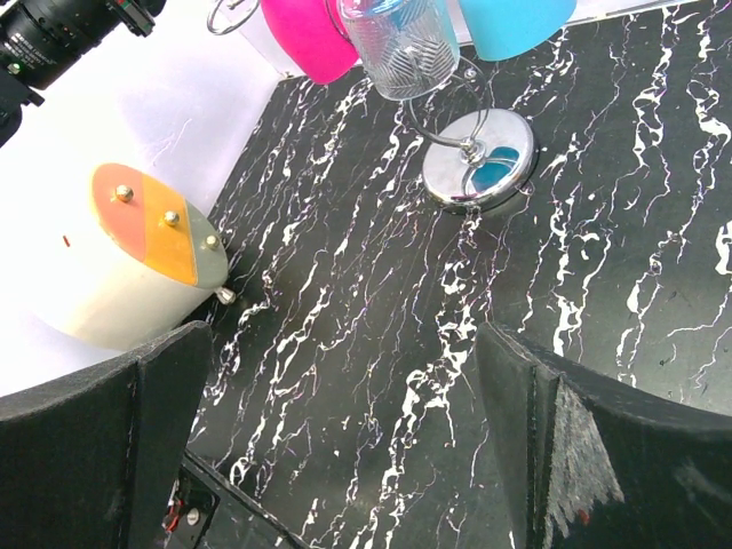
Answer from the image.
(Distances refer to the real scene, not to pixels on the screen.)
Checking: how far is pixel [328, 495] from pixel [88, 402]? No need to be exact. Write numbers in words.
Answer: four hundred fifty-nine millimetres
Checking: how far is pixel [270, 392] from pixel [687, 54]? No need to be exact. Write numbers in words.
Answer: six hundred twenty-one millimetres
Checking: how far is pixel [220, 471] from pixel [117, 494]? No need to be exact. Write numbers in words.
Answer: five hundred fifty-nine millimetres
